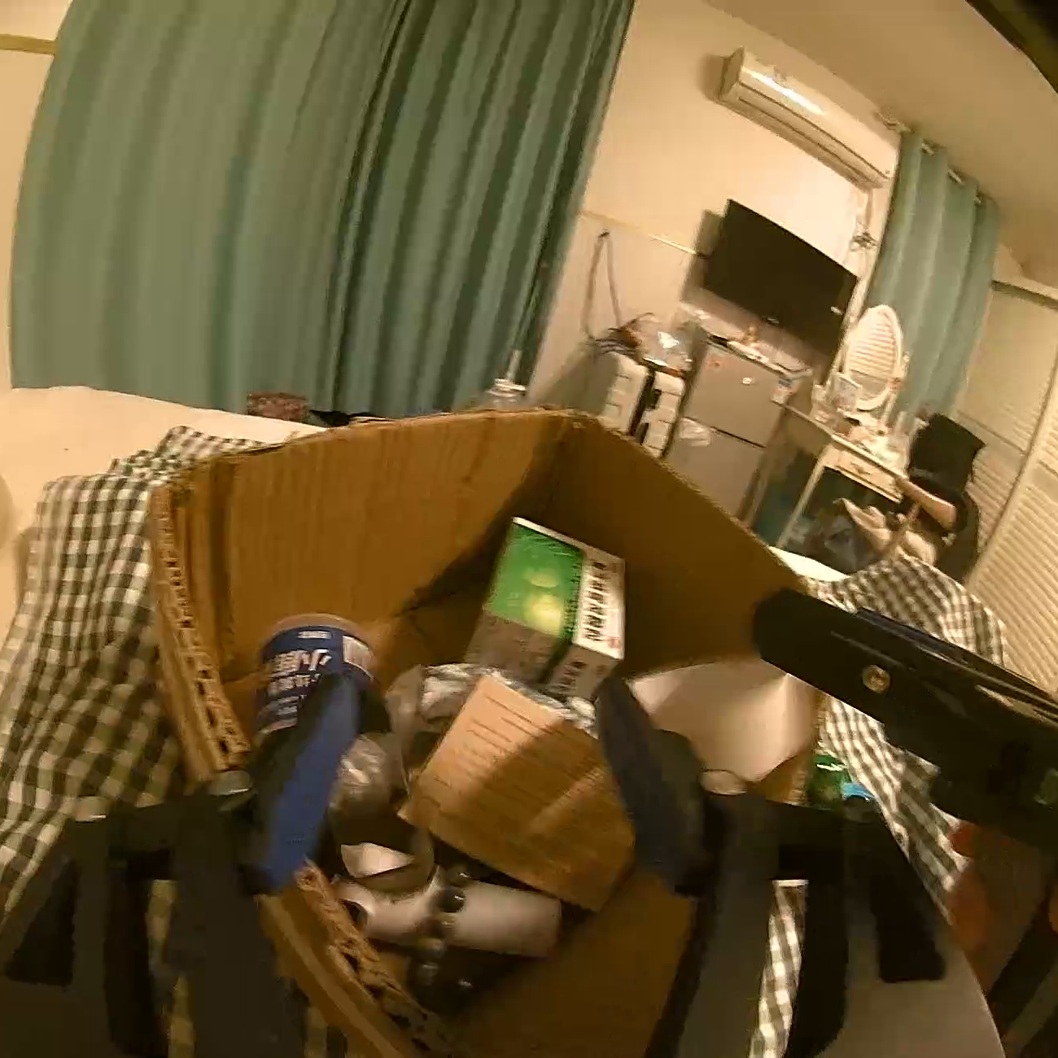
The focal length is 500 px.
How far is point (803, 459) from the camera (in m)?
1.724
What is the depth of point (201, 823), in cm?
6.5
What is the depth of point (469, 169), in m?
1.592
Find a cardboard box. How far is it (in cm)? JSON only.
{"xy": [548, 626], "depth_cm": 25.9}
